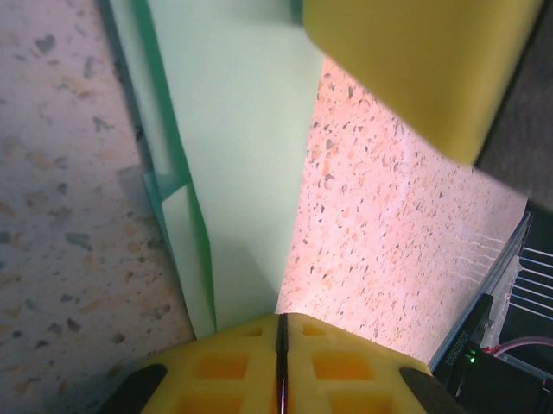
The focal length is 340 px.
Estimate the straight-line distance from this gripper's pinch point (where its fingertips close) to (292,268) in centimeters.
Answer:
1.7

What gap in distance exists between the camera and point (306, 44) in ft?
0.224

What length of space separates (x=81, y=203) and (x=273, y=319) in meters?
0.052

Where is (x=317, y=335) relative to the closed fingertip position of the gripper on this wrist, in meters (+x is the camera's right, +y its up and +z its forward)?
(0.008, 0.005, -0.018)

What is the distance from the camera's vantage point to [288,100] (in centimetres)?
7.0

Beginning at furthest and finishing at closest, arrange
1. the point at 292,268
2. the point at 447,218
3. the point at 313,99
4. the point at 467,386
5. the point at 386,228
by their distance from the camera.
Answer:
the point at 467,386
the point at 447,218
the point at 386,228
the point at 292,268
the point at 313,99

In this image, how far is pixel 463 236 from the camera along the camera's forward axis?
0.233 metres

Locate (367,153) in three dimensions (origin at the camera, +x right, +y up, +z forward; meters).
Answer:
(0.030, 0.017, 0.109)

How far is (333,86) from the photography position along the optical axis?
87mm

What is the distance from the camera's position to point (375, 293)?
0.144m

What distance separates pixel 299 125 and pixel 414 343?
7.62 inches

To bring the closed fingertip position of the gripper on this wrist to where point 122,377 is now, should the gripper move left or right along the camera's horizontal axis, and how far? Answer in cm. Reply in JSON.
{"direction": "left", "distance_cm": 3.1}

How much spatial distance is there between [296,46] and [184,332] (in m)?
0.064

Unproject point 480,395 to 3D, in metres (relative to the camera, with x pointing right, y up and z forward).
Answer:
(0.172, -0.159, 0.279)

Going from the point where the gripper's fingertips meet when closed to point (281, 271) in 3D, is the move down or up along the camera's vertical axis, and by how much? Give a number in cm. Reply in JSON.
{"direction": "up", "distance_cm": 1.8}

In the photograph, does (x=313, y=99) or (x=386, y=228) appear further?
(x=386, y=228)

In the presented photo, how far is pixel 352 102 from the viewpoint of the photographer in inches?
3.75

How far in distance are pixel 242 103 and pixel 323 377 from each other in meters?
0.057

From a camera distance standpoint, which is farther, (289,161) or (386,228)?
(386,228)

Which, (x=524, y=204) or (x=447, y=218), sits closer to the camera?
(x=447, y=218)

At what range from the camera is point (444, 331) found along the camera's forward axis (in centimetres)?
27.3

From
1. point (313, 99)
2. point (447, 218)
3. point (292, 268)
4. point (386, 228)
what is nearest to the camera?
point (313, 99)

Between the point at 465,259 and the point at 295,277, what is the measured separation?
213mm

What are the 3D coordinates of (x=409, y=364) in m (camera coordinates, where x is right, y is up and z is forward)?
(0.025, -0.030, 0.063)

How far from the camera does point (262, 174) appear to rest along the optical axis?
0.071 metres

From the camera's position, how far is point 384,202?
0.127 meters

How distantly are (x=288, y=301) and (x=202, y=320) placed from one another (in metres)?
0.032
